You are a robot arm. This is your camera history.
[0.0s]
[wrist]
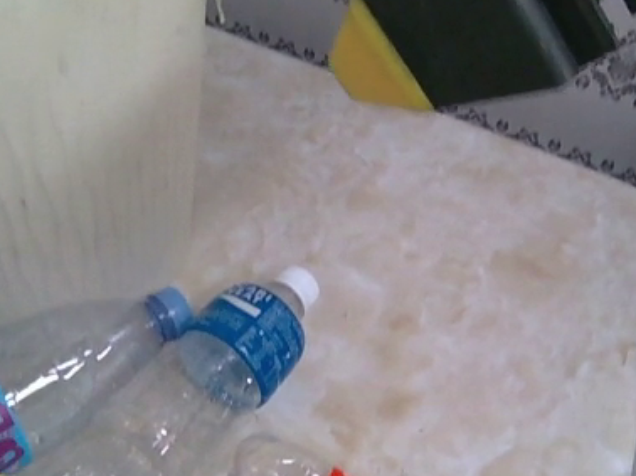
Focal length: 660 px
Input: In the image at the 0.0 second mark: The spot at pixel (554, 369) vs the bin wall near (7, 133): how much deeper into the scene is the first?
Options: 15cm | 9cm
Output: 15cm
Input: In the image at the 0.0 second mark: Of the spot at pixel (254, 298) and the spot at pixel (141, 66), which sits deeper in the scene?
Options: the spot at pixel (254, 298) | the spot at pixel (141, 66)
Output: the spot at pixel (254, 298)
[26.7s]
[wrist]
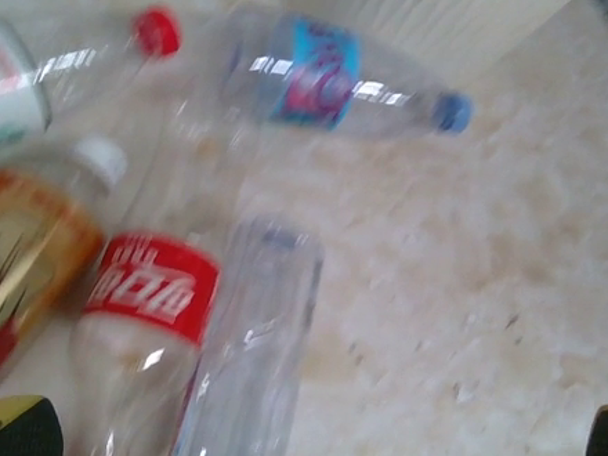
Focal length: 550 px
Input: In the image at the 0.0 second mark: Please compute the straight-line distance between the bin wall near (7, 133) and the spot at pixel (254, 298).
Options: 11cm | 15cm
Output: 15cm
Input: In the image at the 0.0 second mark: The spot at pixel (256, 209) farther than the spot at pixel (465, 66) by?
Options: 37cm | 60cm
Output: 37cm
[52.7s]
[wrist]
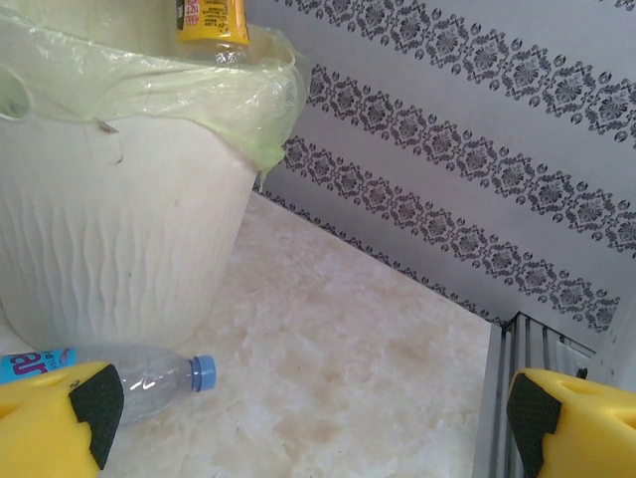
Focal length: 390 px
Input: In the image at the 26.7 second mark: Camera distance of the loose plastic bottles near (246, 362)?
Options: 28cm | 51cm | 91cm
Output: 28cm
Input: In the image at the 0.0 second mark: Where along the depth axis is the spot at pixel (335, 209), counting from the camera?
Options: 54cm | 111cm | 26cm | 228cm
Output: 54cm
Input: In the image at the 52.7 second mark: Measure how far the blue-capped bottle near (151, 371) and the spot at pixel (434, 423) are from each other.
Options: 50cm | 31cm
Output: 31cm
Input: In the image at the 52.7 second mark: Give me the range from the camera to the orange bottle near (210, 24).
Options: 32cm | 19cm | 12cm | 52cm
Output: 32cm
